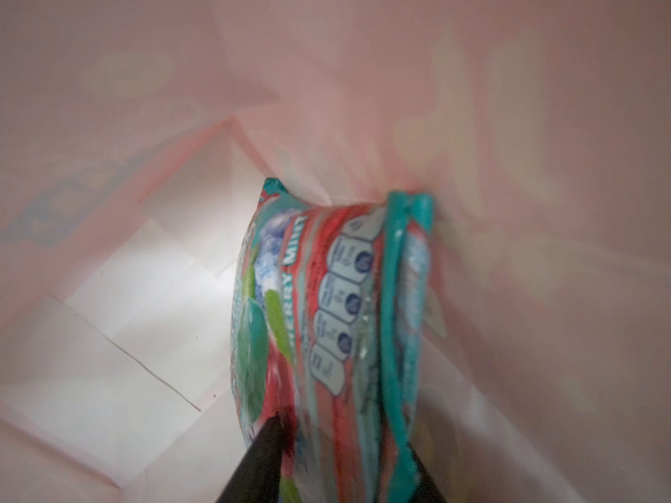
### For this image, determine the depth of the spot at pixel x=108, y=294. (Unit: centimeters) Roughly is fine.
~17 centimeters.

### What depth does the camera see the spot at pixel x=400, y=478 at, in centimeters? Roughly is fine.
~6 centimeters.

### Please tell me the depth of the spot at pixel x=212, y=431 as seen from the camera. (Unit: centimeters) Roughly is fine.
~17 centimeters.

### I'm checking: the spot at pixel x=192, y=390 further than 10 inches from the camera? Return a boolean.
False

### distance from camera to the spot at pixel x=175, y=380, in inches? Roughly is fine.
~7 inches.

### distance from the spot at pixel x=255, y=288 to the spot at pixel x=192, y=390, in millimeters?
~130 millimeters.

